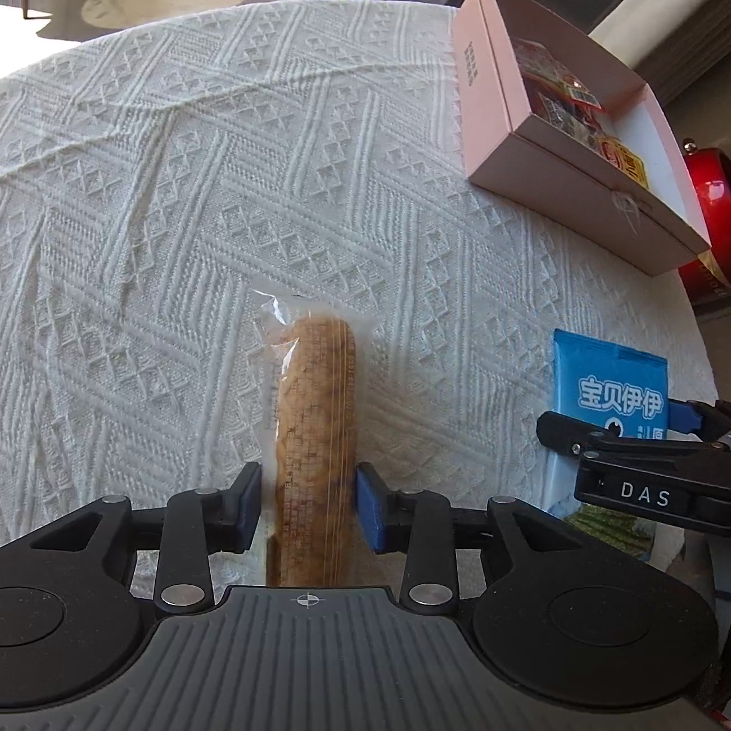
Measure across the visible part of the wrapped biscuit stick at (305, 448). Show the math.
Real size: about 2.9 cm
Endpoints: (274, 448), (356, 450)
Size in pixels = sqrt((356 - 274)^2 + (450 - 448)^2) = 82 px
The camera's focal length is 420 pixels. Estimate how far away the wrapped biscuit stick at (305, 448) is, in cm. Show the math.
Distance = focal length * real size / size in pixels = 420 * 2.9 / 82 = 14.9 cm
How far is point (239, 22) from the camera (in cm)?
21.8
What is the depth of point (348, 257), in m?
0.20
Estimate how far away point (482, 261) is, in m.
0.22
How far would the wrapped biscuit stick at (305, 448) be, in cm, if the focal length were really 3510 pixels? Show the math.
Distance = focal length * real size / size in pixels = 3510 * 2.9 / 82 = 124.1 cm
